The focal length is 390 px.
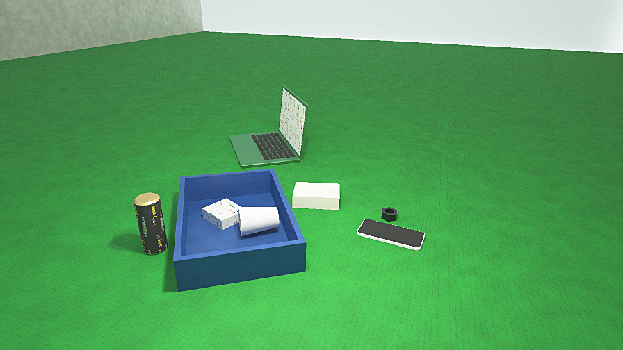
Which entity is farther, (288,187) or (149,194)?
(288,187)

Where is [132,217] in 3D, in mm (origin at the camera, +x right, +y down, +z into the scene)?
(-468, 110, 1008)

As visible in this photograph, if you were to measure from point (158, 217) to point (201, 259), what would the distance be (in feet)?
0.549

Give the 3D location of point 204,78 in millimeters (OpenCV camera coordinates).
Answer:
(-720, -650, 2602)

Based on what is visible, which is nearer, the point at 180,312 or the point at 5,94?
the point at 180,312

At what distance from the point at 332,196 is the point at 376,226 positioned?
0.150 meters

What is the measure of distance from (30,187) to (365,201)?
0.990 m

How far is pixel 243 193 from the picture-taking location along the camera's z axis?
43.98 inches

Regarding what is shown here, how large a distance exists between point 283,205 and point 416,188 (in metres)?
0.465

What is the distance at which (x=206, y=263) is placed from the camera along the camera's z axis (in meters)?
0.751

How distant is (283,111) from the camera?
1542mm

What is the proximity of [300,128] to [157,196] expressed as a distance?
62.0 cm

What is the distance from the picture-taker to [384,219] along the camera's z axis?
1.017 meters

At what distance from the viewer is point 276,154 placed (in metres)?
1.384

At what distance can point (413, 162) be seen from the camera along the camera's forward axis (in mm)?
1376

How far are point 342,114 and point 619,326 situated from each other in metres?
1.383

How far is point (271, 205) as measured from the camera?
1069 millimetres

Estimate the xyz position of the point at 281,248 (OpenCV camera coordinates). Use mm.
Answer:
(-61, 149, 782)

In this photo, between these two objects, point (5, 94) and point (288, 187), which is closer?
point (288, 187)

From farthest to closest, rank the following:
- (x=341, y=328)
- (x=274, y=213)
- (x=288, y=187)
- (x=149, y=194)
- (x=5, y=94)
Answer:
(x=5, y=94), (x=288, y=187), (x=274, y=213), (x=149, y=194), (x=341, y=328)

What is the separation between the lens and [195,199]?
108.7 centimetres

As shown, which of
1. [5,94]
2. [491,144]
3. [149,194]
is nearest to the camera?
[149,194]

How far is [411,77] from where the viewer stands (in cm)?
278.7
